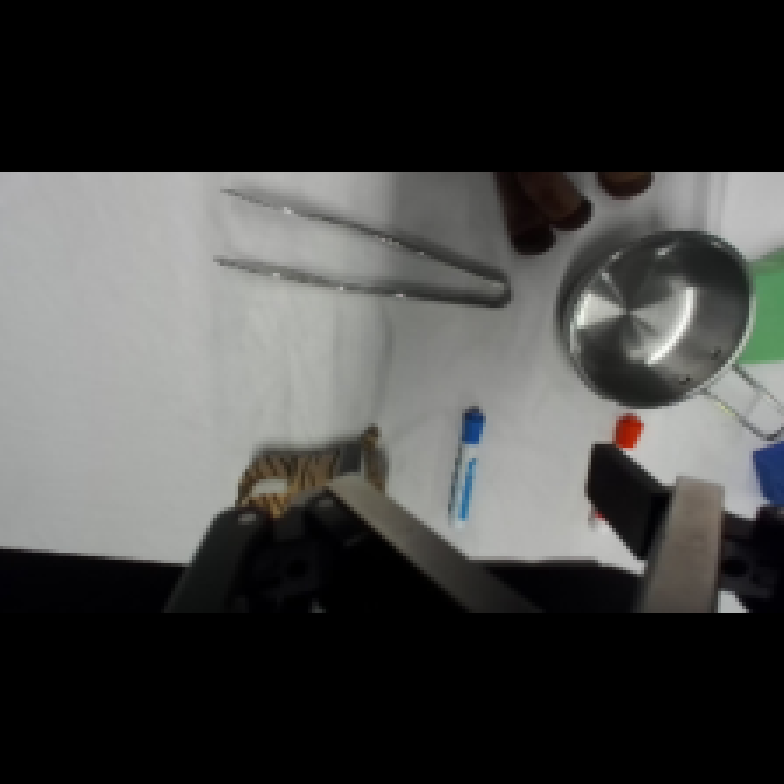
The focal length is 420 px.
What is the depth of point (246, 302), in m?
0.358
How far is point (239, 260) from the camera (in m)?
0.346
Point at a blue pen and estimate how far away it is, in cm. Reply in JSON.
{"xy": [467, 463], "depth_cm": 39.7}
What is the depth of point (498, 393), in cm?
38.5
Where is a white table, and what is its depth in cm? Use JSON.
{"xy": [141, 351], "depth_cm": 37.6}
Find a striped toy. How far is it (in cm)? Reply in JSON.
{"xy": [316, 470], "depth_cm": 37.0}
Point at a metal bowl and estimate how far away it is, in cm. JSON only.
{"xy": [656, 316], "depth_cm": 34.6}
